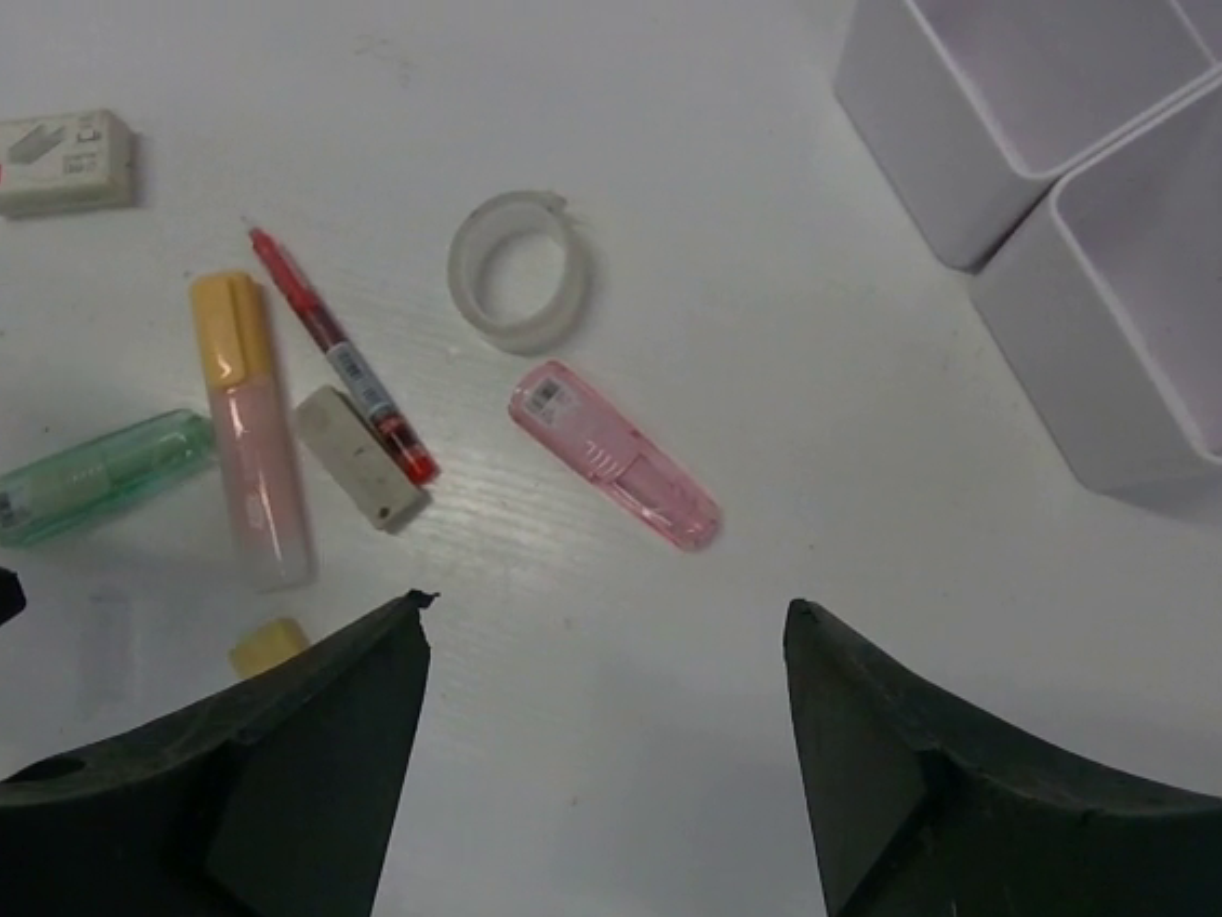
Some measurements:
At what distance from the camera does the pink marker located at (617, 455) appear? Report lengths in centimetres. 29.8 centimetres
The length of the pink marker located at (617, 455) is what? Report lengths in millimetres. 88 millimetres
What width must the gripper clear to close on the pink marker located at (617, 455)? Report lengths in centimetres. 2.4 centimetres
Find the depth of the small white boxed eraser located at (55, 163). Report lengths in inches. 12.3 inches
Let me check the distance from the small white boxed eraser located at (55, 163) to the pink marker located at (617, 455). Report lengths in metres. 0.236 metres
